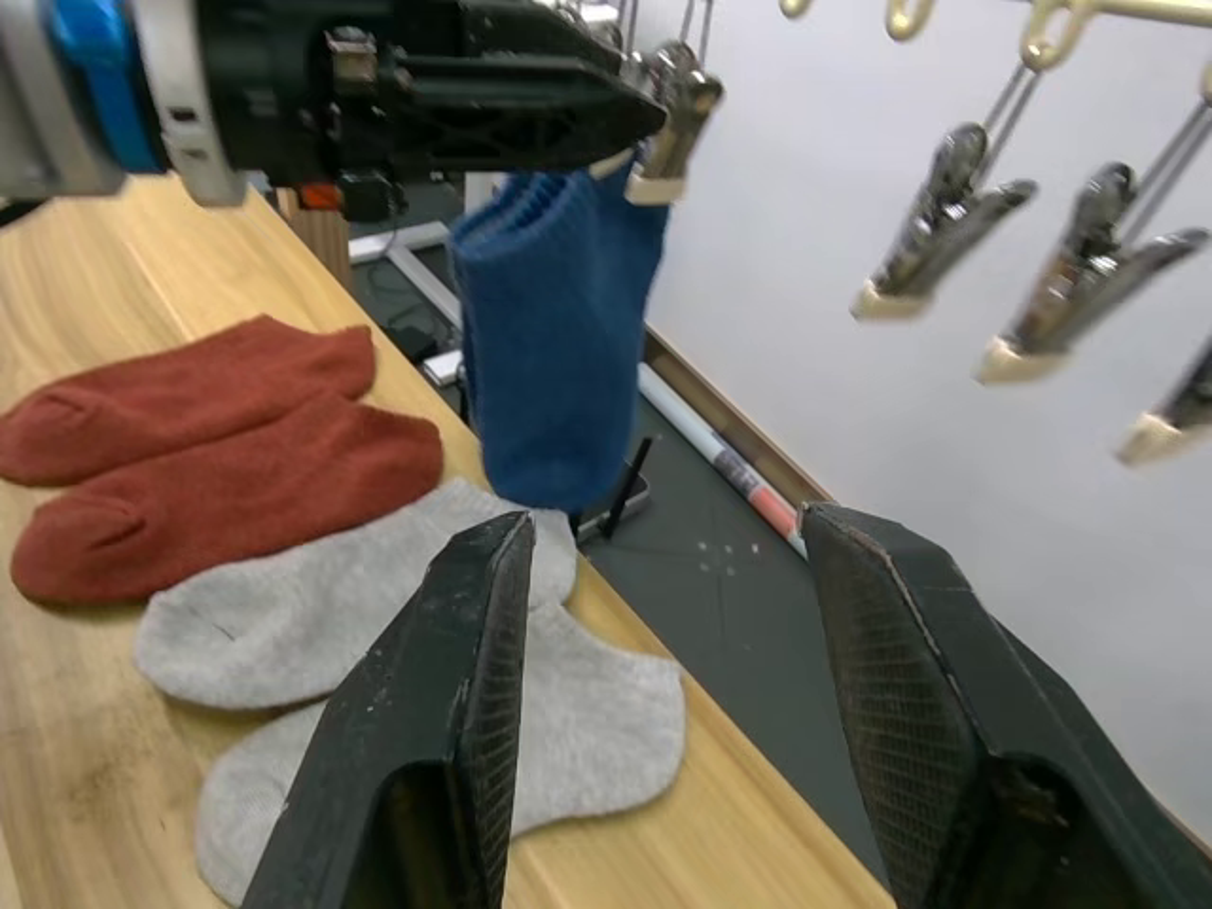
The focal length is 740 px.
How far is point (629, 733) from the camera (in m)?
0.318
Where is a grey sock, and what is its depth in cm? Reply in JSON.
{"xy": [603, 709], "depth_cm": 32.6}
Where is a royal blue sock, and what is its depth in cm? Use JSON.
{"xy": [540, 250], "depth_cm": 31.4}
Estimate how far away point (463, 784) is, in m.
0.061
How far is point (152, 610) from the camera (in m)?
0.314
